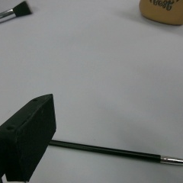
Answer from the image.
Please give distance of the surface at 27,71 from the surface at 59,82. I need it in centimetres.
~5.2 cm
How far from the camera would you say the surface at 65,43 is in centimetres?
~24.9 cm
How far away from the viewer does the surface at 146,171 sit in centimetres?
~13.5 cm
